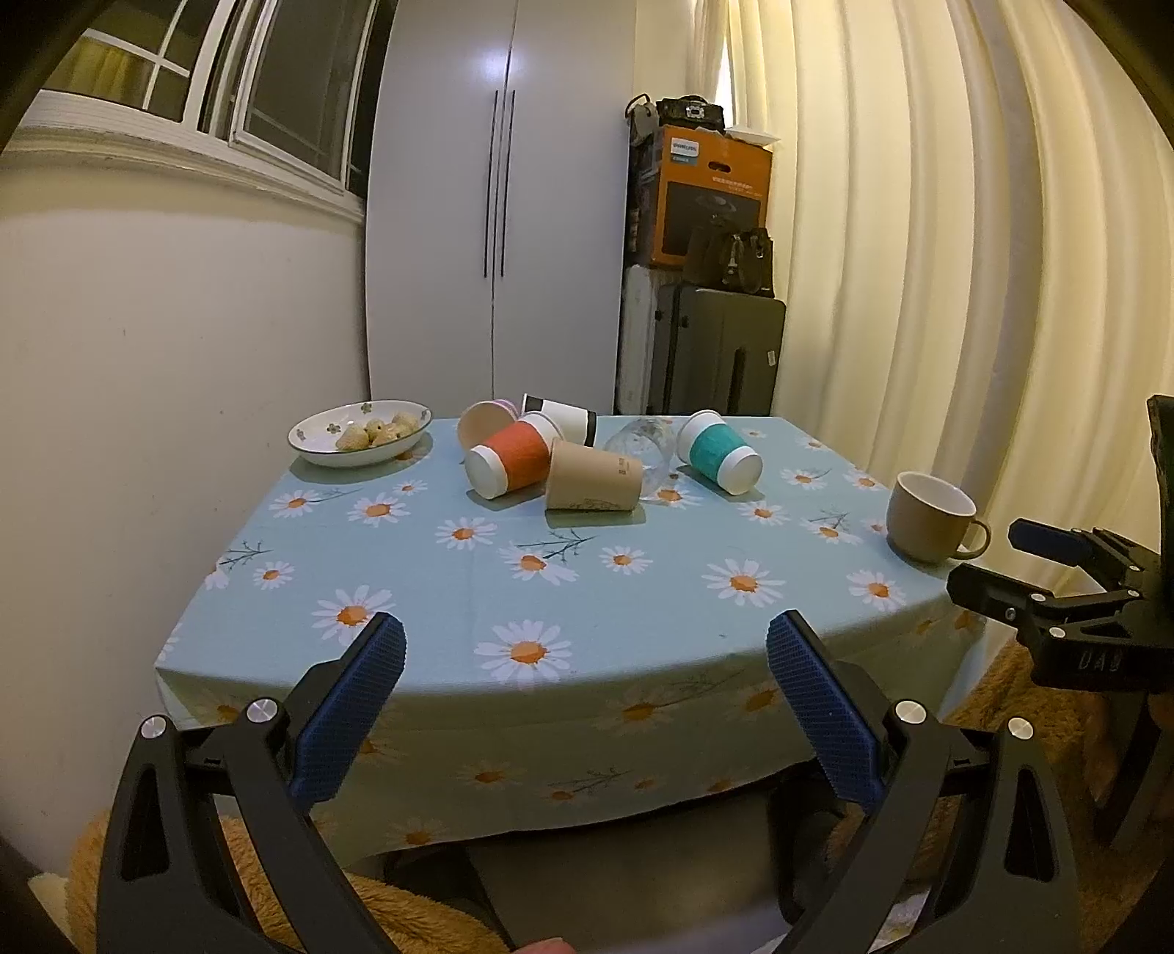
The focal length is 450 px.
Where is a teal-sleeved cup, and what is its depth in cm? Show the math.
Pixel: (711, 445)
Edge pixels: (686, 422), (751, 488)
Size in the image = √((751 - 686)² + (488 - 422)²) = 93 px
Real size ≈ 10.9 cm
Depth = focal length × real size / size in the image = 450 × 10.9 / 93 = 52.7 cm
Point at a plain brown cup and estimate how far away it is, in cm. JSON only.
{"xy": [931, 514], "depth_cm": 35.1}
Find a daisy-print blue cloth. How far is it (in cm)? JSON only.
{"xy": [585, 674], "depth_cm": 26.8}
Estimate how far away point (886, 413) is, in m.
1.01
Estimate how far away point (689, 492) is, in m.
0.51
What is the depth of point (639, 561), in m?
0.38
